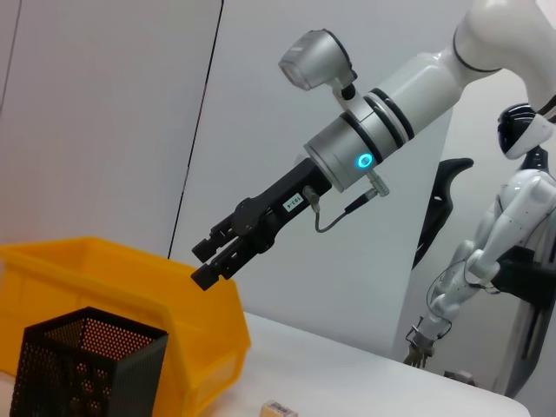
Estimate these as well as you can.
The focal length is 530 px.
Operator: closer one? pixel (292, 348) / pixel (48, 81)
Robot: pixel (48, 81)
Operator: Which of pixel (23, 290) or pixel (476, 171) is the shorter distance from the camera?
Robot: pixel (23, 290)
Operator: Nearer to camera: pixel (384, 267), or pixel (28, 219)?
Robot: pixel (28, 219)
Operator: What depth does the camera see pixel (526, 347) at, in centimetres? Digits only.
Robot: 193.0
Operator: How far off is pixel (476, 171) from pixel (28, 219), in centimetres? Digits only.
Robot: 222.7
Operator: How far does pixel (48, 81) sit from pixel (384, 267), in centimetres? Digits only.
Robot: 55.0
